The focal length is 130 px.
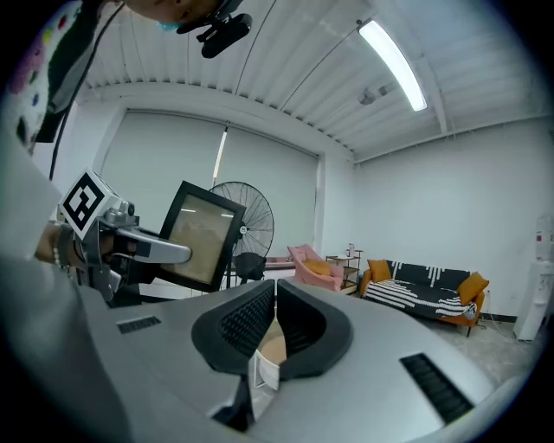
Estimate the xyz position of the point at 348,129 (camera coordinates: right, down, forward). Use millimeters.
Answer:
(1296, -1632, 1963)

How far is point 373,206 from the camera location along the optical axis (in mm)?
2332

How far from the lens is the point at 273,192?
200.8cm

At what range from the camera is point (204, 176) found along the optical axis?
1.58 m

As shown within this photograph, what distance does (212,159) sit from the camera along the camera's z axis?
1.62 metres

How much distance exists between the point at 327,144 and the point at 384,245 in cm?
220.8

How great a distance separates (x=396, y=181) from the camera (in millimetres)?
1918

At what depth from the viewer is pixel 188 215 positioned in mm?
171

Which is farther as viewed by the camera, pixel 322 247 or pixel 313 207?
pixel 313 207

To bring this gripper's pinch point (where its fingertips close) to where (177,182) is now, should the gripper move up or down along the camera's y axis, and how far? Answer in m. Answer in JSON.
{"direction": "up", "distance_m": 0.517}

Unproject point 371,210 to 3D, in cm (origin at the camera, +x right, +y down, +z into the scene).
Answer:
(193.4, -15.1, 235.8)

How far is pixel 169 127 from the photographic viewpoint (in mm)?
1326

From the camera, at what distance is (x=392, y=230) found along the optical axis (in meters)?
1.93

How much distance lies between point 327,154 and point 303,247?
185.4cm

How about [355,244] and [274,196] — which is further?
[355,244]

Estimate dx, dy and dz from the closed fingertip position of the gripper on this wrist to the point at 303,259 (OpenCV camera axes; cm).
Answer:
(38.6, 55.8, 176.6)

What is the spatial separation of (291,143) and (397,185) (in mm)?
2157

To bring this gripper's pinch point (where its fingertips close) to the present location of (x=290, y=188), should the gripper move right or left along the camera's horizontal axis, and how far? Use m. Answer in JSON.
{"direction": "right", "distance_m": 0.217}

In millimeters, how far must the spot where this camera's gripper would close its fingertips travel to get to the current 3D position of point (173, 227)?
160

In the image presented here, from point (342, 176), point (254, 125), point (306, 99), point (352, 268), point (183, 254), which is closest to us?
point (183, 254)

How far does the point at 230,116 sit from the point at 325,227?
2338 millimetres

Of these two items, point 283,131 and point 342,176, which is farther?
point 342,176

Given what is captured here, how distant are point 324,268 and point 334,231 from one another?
0.97 metres

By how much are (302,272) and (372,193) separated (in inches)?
88.16

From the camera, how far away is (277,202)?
2.03m

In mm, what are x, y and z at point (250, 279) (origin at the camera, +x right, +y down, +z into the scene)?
(-350, 798, 1574)

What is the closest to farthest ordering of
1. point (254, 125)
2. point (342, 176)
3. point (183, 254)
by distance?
1. point (183, 254)
2. point (254, 125)
3. point (342, 176)
